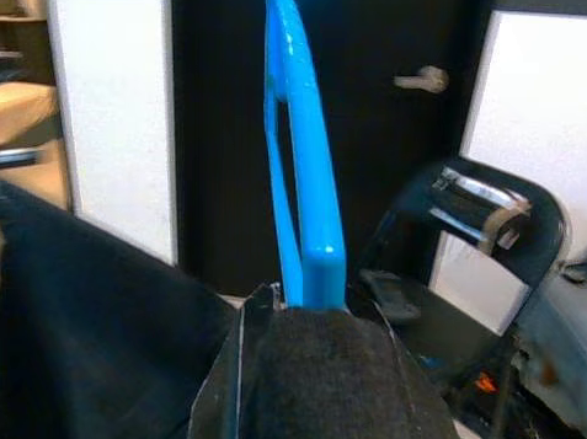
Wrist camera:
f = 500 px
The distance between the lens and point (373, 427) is 2.5 inches.
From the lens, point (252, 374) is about 2.9 inches away.
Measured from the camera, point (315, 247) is 3.1 inches away.
